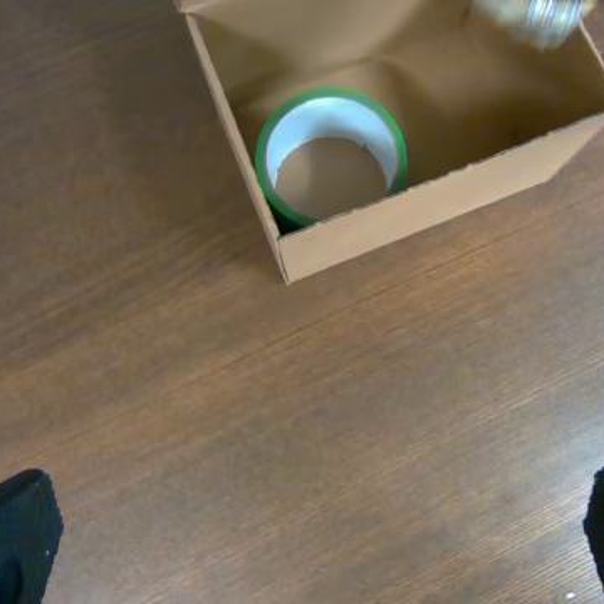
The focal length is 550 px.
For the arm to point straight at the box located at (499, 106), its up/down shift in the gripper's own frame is 1.1 inches up.
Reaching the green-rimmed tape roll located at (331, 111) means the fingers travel 0.0 inches right, 1.2 inches up and 11.4 inches forward.
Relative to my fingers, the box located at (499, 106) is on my right.
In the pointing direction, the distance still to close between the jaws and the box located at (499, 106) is 13.1 inches.
